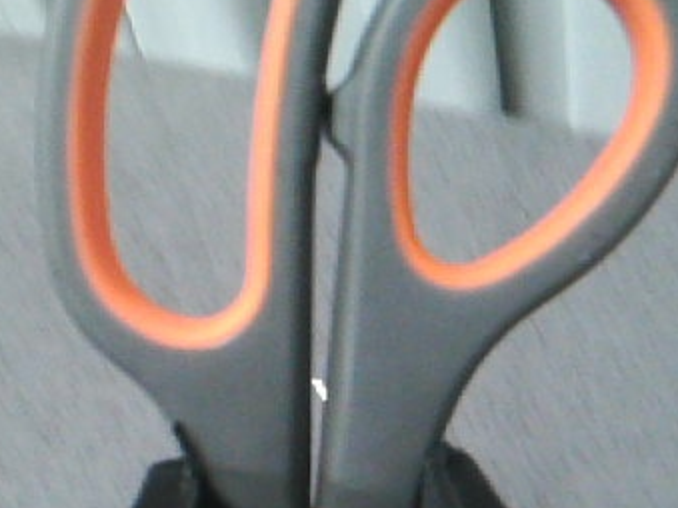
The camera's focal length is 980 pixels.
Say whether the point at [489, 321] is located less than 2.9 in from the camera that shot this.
nope
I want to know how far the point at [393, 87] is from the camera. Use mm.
103 mm
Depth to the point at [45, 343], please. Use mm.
476 mm
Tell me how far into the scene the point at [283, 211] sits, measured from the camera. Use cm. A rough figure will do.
11 cm
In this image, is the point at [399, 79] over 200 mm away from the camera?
nope
